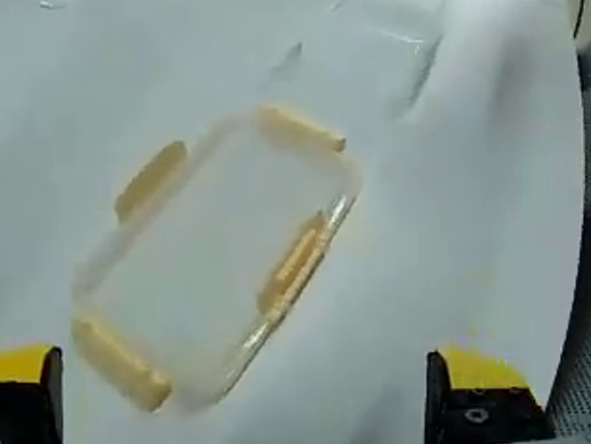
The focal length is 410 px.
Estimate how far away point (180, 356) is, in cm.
19.3
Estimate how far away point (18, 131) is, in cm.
30.4
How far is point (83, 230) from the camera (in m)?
0.243
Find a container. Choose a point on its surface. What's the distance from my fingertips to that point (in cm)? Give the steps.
Where the fingertips would meet: pixel (241, 323), depth ~ 12.4 cm
Container: pixel (230, 221), depth ~ 24.0 cm
Ahead = object depth - fingertip depth = 24.0 - 12.4 = 11.6 cm
Right of the fingertips ~ -0.8 cm
Down from the fingertips ~ -1.8 cm
Distance = sqrt(ahead**2 + right**2 + down**2) = sqrt(11.6**2 + (-0.8)**2 + (-1.8)**2) = 11.8 cm
